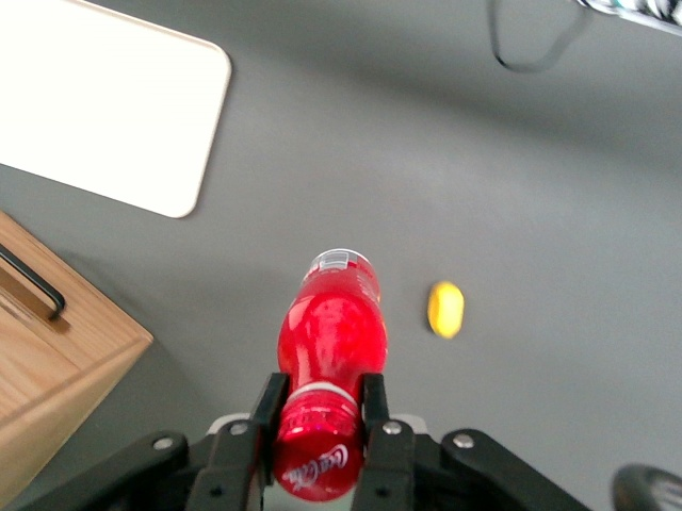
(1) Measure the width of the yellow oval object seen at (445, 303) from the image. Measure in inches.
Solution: approx. 2.0 inches
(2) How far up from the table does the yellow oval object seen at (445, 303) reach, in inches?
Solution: approx. 1.8 inches
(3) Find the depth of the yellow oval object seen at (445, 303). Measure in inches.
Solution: approx. 24.6 inches
